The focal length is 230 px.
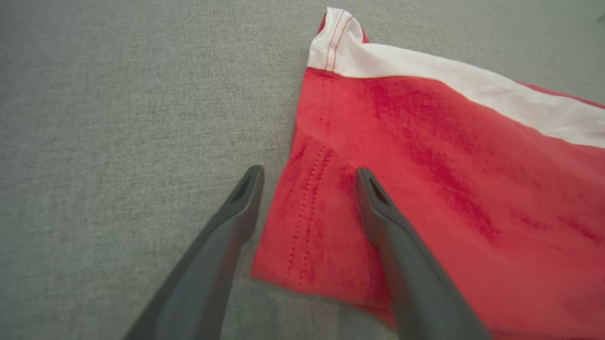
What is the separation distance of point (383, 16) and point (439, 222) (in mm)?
190

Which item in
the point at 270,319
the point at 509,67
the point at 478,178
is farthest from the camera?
the point at 509,67

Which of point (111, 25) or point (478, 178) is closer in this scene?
point (478, 178)

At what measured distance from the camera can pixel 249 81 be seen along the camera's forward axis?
0.462 feet

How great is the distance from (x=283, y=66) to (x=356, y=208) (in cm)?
10.2

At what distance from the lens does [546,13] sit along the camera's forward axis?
31.6 cm

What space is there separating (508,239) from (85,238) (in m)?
0.188

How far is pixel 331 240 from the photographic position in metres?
0.100

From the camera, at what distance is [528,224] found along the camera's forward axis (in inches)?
4.27

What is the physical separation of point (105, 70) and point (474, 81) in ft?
0.726

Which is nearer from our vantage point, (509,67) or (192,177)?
(192,177)

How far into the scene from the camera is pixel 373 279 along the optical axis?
94 millimetres

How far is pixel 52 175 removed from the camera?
99 mm

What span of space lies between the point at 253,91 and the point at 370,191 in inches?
3.56

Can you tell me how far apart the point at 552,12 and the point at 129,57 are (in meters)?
0.549

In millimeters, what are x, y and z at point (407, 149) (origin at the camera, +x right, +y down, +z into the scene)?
(57, -7, 124)

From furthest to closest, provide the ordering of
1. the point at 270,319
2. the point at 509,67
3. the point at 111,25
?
1. the point at 509,67
2. the point at 111,25
3. the point at 270,319

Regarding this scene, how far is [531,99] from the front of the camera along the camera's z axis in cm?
14.1

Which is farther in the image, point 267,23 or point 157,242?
point 267,23

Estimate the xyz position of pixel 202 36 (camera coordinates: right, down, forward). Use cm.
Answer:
(-6.7, -8.6, 15.4)

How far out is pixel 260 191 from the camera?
0.095 meters

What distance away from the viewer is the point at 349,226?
0.103 m

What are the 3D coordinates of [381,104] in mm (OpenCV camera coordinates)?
(46, -34, 133)
